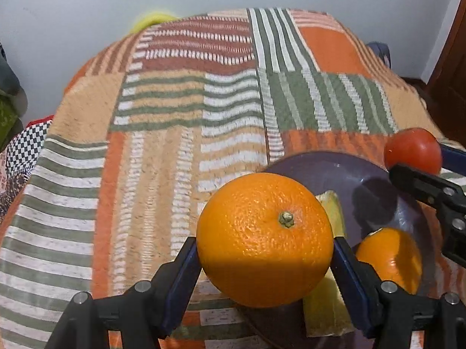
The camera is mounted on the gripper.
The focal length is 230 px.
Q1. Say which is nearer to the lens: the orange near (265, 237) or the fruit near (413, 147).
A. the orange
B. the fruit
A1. A. the orange

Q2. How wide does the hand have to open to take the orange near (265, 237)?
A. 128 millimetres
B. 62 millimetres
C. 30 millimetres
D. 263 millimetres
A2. B. 62 millimetres

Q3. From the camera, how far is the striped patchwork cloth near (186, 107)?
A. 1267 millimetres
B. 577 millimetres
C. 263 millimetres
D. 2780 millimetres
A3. C. 263 millimetres

